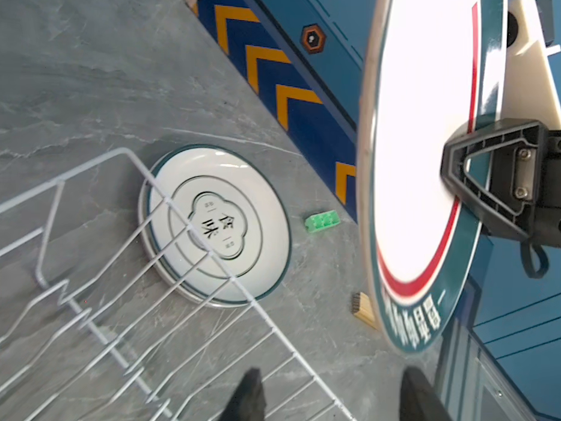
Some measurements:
> Which of the two, the dark-rimmed white plate at (421,106) or the surface at (209,384), is further from the camera?
the surface at (209,384)
> Is the separation between the surface at (108,214) and the camera under 900 millimetres?
yep
> What depth does the camera see the surface at (282,202) at?
around 576 millimetres
> How far from the surface at (108,214) is the dark-rimmed white plate at (421,106)?
around 344 millimetres
> I need to know which is nearer the camera, the surface at (530,83) or the surface at (167,88).
the surface at (530,83)
> Tell me if the surface at (19,312) is farther away than the surface at (269,101).
nope
